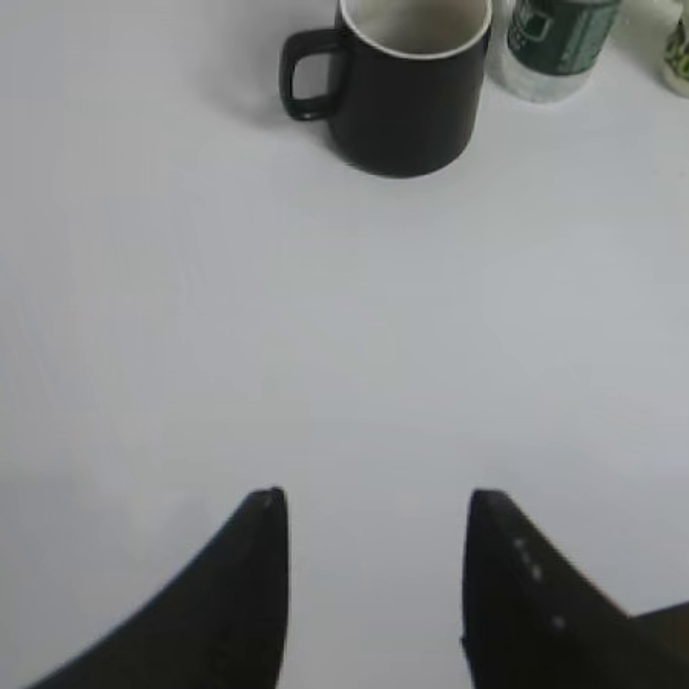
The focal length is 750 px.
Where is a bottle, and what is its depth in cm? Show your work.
Location: (551, 45)
Endpoints: (497, 51), (599, 51)
Size in the image = 599 - 497 = 102 px
Actual size ≈ 6.3 cm
Distance from the camera = focal length · actual size / size in the image = 750 · 6.3 / 102 = 46.3 cm
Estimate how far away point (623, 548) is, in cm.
34.8
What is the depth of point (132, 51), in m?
0.477
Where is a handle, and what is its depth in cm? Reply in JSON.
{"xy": [303, 45], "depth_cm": 39.8}
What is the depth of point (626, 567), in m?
0.344
